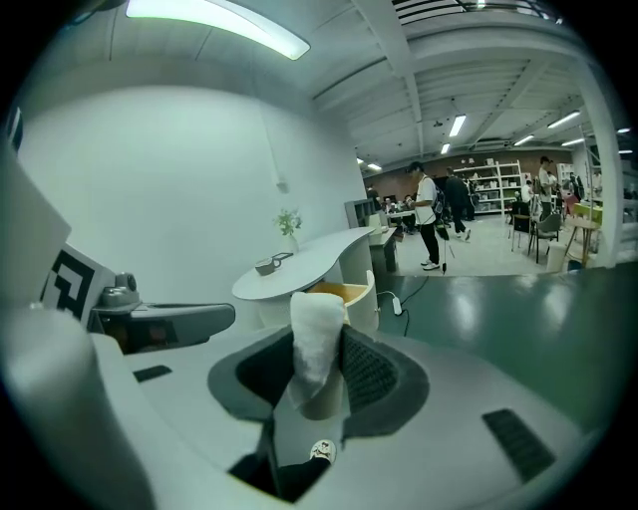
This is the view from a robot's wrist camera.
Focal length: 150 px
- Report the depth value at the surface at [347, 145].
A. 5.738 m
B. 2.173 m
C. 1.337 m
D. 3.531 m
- B
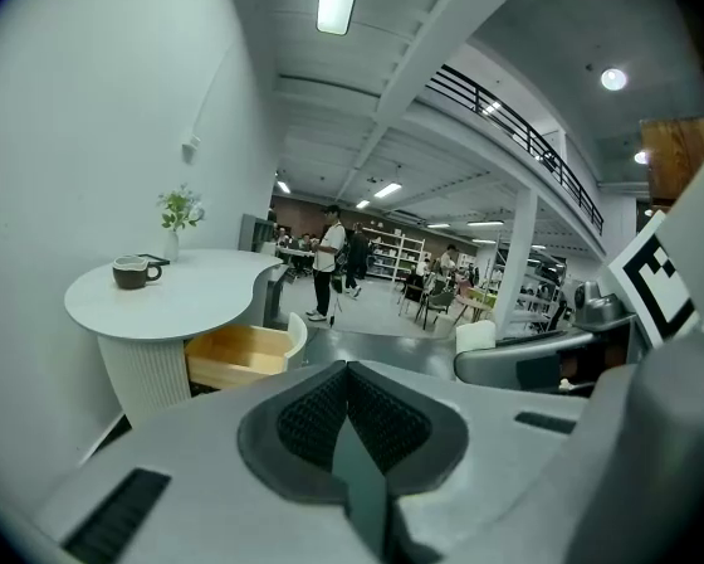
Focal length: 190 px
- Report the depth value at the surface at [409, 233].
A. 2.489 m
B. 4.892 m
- B
